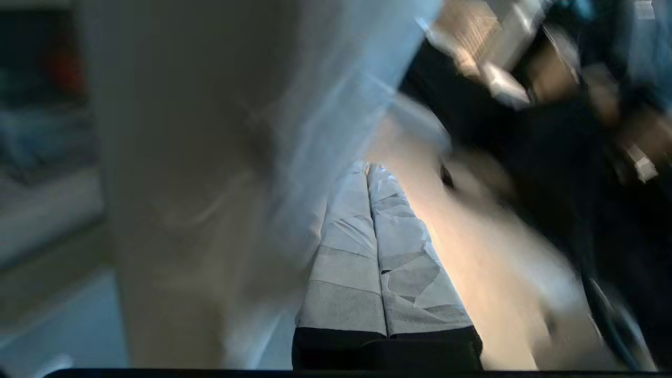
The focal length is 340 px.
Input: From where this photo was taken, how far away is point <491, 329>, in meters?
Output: Roughly 1.403 meters.
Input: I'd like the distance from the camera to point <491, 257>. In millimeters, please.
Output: Roughly 1735 millimeters.
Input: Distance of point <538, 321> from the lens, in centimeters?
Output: Roughly 151.0 centimeters.
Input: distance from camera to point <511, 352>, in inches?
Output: Roughly 53.1 inches.
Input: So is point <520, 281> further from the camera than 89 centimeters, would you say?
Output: Yes.
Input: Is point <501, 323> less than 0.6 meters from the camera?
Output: No.
